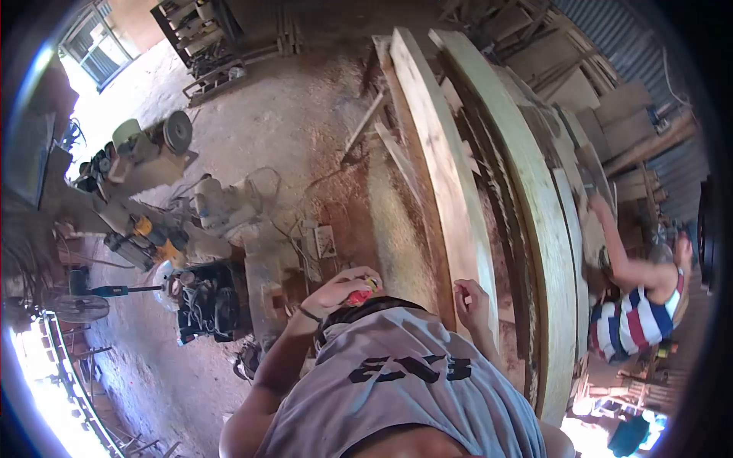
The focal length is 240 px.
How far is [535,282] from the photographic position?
0.699 metres

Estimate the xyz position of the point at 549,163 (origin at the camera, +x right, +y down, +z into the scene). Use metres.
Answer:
(0.941, -0.354, 0.828)

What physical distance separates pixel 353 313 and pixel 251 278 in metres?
0.632

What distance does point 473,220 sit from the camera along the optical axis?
0.637 metres

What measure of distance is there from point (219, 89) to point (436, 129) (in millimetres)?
2045

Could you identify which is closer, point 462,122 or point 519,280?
point 519,280

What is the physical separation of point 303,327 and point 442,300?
56.7 cm

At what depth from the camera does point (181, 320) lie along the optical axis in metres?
1.082

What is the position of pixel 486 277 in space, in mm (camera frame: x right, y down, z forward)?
(377, 124, 610)

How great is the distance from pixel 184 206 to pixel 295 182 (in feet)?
3.067

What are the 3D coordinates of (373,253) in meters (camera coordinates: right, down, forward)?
(0.093, 0.109, 1.471)

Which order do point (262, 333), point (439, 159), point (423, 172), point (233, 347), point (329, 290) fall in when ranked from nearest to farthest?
point (329, 290)
point (439, 159)
point (423, 172)
point (262, 333)
point (233, 347)

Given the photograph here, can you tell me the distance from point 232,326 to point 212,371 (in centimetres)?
72.5

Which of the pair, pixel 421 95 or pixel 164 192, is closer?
pixel 421 95

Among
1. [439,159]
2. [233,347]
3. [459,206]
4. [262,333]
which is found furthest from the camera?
[233,347]

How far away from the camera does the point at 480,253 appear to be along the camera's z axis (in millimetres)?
627

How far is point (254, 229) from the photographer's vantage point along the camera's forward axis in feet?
4.823

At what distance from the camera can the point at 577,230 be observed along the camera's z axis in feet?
2.377

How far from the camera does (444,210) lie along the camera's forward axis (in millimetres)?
787

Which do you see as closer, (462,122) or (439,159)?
(439,159)

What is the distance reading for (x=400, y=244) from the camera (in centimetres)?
147.3

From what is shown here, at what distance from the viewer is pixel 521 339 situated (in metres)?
0.745

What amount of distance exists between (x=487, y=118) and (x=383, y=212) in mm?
898
